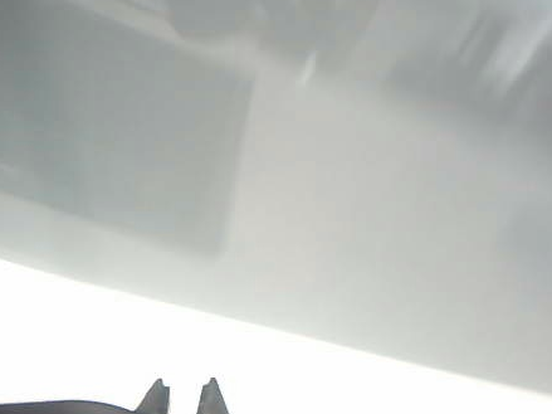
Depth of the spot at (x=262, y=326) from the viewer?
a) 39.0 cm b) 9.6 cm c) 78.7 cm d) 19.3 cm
a
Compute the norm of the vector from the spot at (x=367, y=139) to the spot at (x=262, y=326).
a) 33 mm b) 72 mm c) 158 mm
c
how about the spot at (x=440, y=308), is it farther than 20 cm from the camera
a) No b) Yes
b
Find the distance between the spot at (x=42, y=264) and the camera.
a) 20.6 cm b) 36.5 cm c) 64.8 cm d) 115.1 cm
b
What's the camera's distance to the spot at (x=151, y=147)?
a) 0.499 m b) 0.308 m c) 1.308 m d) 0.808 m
b
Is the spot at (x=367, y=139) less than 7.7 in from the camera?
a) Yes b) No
b
